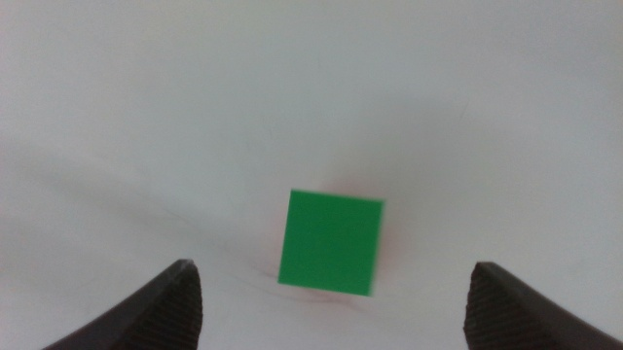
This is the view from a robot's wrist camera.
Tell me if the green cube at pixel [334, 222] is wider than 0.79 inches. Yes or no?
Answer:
Yes.
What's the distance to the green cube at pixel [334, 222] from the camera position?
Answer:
~9.2 inches.
